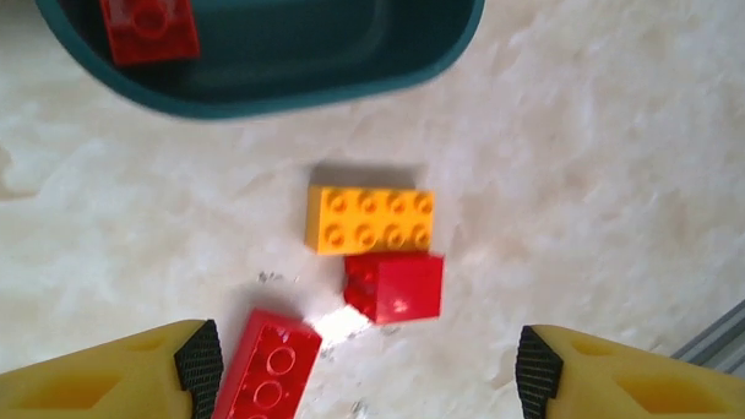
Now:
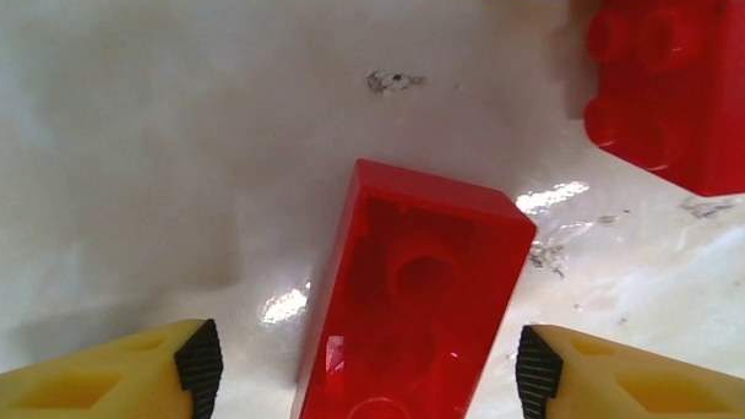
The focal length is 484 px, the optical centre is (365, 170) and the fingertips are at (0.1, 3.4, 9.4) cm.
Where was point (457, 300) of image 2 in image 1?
[291, 369]
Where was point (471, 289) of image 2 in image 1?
[297, 364]
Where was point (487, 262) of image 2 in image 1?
[304, 352]
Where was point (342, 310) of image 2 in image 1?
[248, 373]
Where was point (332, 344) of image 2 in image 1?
[242, 388]
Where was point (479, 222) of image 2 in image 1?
[302, 337]
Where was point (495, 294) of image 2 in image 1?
[305, 369]
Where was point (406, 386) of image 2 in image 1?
[269, 409]
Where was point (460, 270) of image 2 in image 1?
[294, 356]
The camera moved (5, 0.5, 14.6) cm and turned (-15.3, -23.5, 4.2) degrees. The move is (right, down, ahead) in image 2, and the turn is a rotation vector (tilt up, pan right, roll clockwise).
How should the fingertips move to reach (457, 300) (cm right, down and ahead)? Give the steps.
Match in image 1: (291, 369)
Lens distortion: small
Corrected for the turn = (291, 369) rotated by (15.3, 23.5, -4.2) degrees = (502, 229)
Disparity in y = 229 − 300 = -71 px
Pixels from centre = 229 − 170 = 59 px
Depth = (focal length × move down − pixels from centre × move ahead) / disparity = (484 × 0.5 − 59 × 14.6) / (-71) = (242 − 861.4) / (-71) = -619.4 / (-71) = 8.7 cm
Right of the camera = (x − centre x) × depth / focal length = (457 − 365) × 8.7 / 484 = 1.7 cm
Down from the camera = (y − centre y) × depth / focal length = (300 − 170) × 8.7 / 484 = 2.3 cm
From the fingertips = (right, down, depth) − fingertips = (1.7, 2.3, 8.7) − (0.1, 3.4, 9.4) = (1.6, -1.1, -0.7) cm
Would the fingertips close on that exact spot? maybe
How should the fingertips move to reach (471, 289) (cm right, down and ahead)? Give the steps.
Match in image 1: (297, 364)
Lens distortion: small
Corrected for the turn = (297, 364) rotated by (15.3, 23.5, -4.2) degrees = (508, 225)
Disparity in y = 225 − 289 = -64 px
Pixels from centre = 225 − 170 = 55 px
Depth = (focal length × move down − pixels from centre × move ahead) / disparity = (484 × 0.5 − 55 × 14.6) / (-64) = (242 − 803) / (-64) = -561 / (-64) = 8.8 cm
Right of the camera = (x − centre x) × depth / focal length = (471 − 365) × 8.8 / 484 = 1.9 cm
Down from the camera = (y − centre y) × depth / focal length = (289 − 170) × 8.8 / 484 = 2.2 cm
From the fingertips = (right, down, depth) − fingertips = (1.9, 2.2, 8.8) − (0.1, 3.4, 9.4) = (1.8, -1.2, -0.6) cm
Would the fingertips close on that exact spot? maybe
